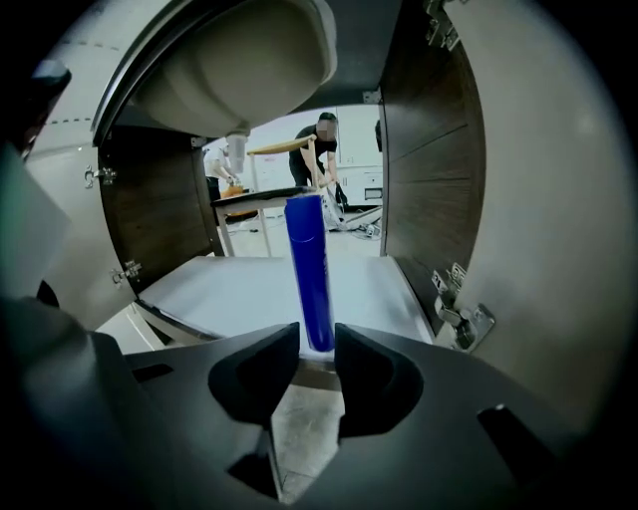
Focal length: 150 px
Q: Which one's further back, the surface at (227, 325) or the surface at (428, 178)?
A: The surface at (227, 325)
Q: Tell me how much more distant the surface at (191, 295) is than the surface at (432, 178).
A: 4.6 inches
Q: what is distance of the surface at (256, 277) to the camera
A: 14.1 inches
Q: What distance is the surface at (359, 170) from the camera at?
A: 81.3 inches
Q: Compute the depth of the surface at (369, 260) in camera coordinates.
A: 15.1 inches
Q: Between the surface at (227, 325) and the surface at (428, 178), how far is it?
A: 15.9 inches
